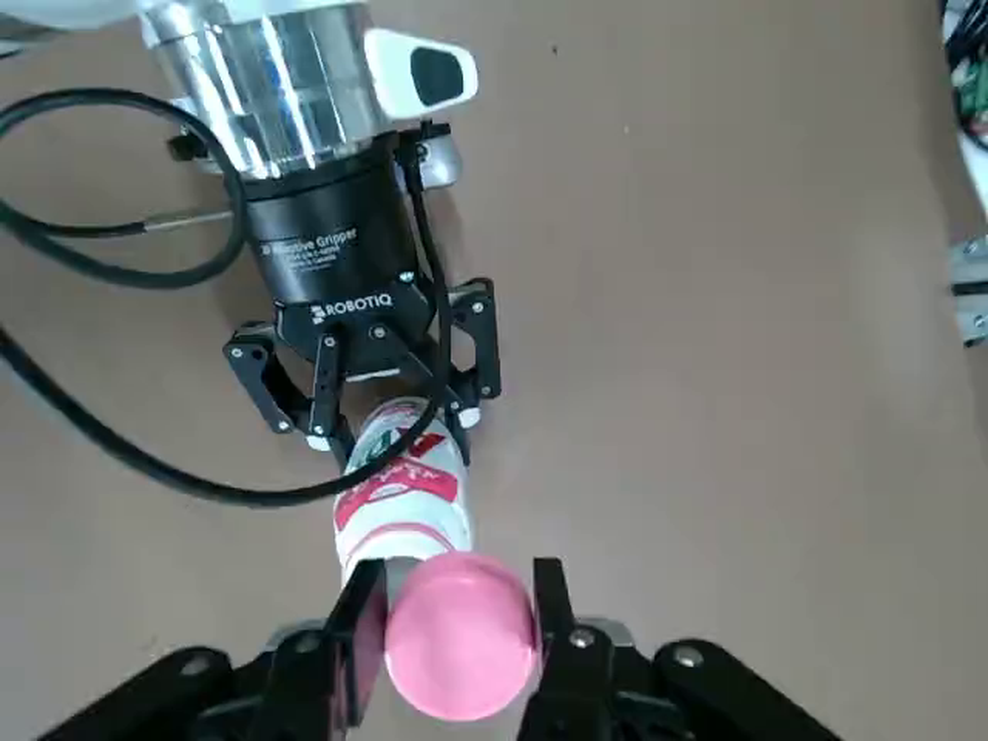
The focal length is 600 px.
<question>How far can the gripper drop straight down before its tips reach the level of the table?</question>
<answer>230 millimeters</answer>
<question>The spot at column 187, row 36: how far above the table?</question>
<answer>156 millimeters</answer>
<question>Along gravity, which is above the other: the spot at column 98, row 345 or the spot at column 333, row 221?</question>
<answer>the spot at column 333, row 221</answer>
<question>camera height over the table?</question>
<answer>381 millimeters</answer>
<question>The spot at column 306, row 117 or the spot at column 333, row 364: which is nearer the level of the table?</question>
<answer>the spot at column 333, row 364</answer>
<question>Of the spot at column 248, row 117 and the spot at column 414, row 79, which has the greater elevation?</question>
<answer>the spot at column 248, row 117</answer>
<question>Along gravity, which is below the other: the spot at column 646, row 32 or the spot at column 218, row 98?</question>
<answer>the spot at column 646, row 32</answer>
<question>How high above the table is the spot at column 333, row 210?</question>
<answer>127 millimeters</answer>
